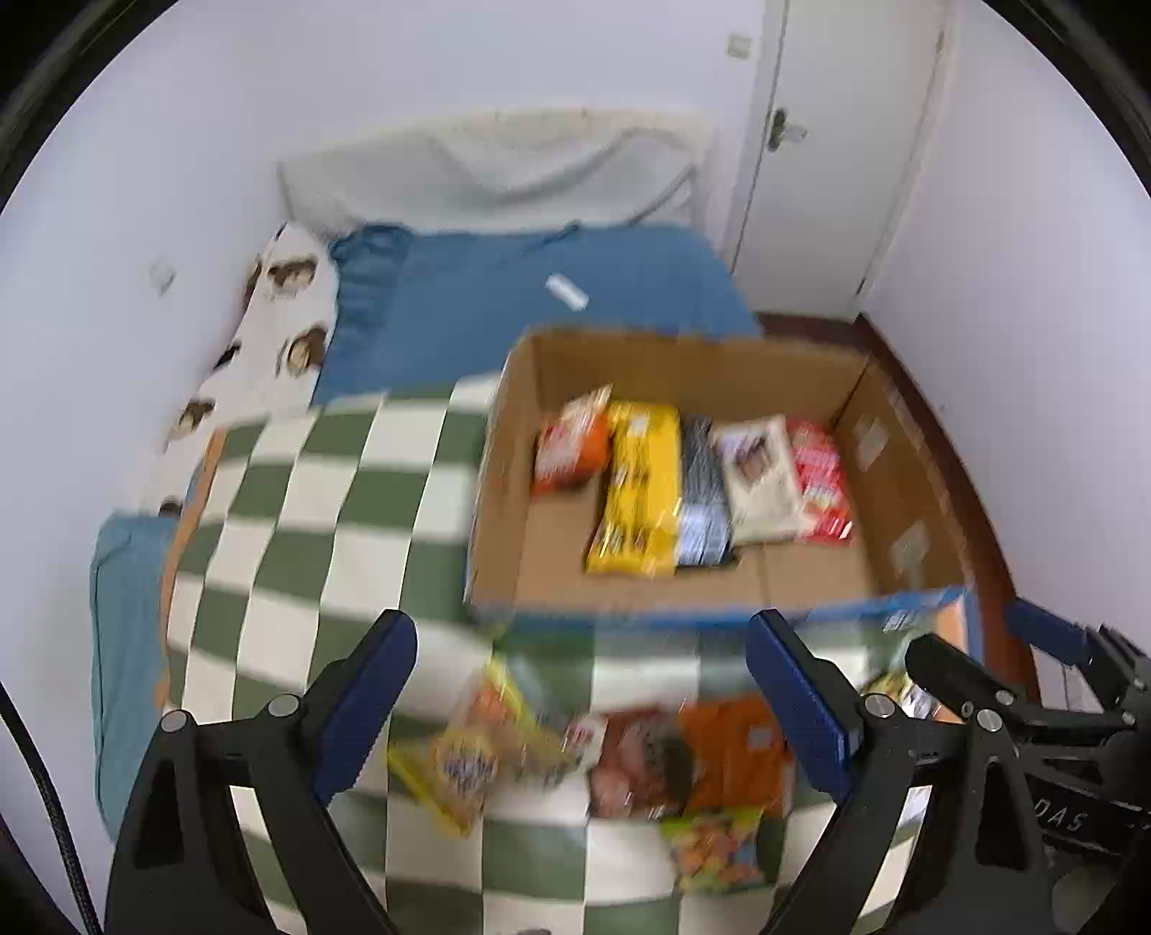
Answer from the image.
Is the measured width of the yellow snack bag at pixel (x=637, y=537) above 8 cm?
1: No
2: Yes
1
If the red snack packet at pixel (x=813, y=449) stays put, which way does the yellow snack bag at pixel (x=637, y=537) go to reach it, right or left?
1: left
2: right
2
Moving the red snack packet horizontally to reach the green-and-white checked cloth at pixel (x=337, y=514): right or left?
1: right
2: left
2
In the picture, would the box at pixel (x=529, y=544) be moved right or left to get to the green-and-white checked cloth at pixel (x=337, y=514)?
1: left
2: right
1
